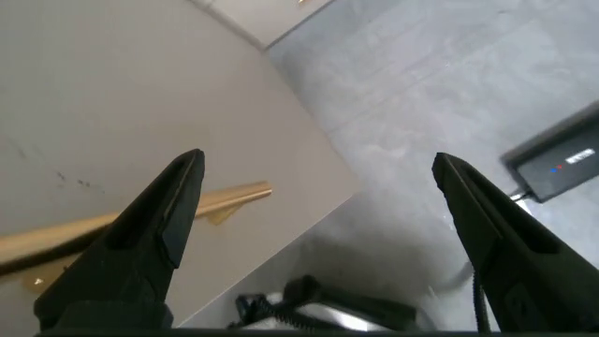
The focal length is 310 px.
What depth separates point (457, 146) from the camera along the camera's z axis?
67.1 cm

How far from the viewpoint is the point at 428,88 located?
27.18 inches

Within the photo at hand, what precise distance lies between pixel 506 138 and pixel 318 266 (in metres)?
0.526

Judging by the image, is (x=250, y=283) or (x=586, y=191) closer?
(x=586, y=191)

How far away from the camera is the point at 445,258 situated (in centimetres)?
69.8

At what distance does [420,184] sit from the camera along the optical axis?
0.704 m

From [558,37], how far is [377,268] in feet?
2.032

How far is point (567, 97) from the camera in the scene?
1.951 feet

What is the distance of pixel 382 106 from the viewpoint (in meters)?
0.730

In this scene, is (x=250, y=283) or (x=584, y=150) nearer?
(x=584, y=150)

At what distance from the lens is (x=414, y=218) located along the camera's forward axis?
0.714 meters

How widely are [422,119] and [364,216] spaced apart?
0.266 metres

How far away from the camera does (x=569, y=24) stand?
1.973ft

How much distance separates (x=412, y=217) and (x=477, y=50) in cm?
39.6

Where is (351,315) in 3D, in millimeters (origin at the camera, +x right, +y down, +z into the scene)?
(95, 262, 541)

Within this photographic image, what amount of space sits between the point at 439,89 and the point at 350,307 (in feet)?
1.644

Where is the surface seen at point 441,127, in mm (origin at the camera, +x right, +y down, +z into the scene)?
(322, -90, 682)

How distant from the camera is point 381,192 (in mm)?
738

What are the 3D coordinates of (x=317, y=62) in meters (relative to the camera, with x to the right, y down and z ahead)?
(0.051, -0.273, 0.787)

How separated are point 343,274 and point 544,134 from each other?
0.536 meters

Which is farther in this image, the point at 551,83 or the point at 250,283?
the point at 250,283
